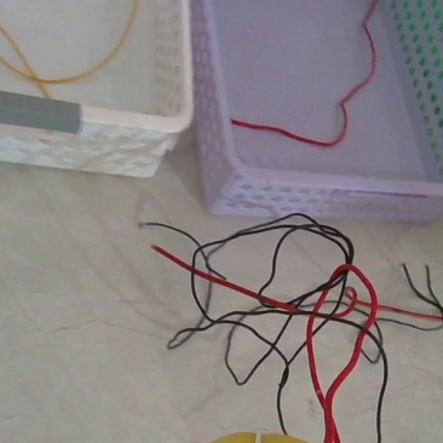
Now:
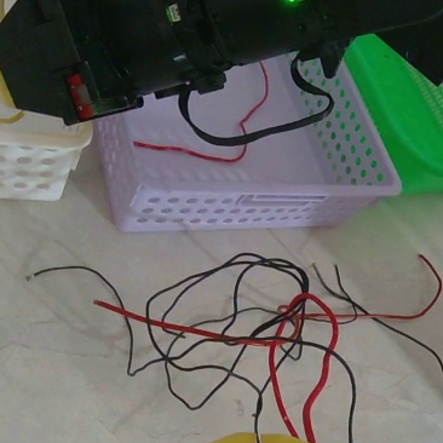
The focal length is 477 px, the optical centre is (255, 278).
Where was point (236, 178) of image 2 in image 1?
[332, 166]
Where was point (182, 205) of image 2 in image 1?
[274, 193]
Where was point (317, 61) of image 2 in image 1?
[433, 37]
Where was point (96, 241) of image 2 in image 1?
[184, 222]
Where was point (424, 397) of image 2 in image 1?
out of view
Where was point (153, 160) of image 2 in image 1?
[247, 140]
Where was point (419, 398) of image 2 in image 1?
out of view
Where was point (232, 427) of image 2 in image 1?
[302, 427]
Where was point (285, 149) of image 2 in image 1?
[385, 134]
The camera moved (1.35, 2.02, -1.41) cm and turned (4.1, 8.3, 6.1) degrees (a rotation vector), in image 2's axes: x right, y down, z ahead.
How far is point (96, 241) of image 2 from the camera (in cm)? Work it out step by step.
In image 1: (184, 222)
Lens distortion: small
Corrected for the turn = (184, 222) rotated by (-4.1, -8.3, -6.1) degrees = (108, 267)
Shift in y = 267 − 241 = 26 px
Pixels from centre = 267 − 278 = -11 px
Depth = (focal length × move down − pixels from centre × move ahead) / shift = (477 × 2.02 − (-11) × (-1.41)) / 26 = (963.54 − 15.51) / 26 = 948.03 / 26 = 36.5 cm
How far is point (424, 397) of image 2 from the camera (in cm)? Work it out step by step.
In image 1: out of view, so can't triangulate
Depth ≈ 45.0 cm
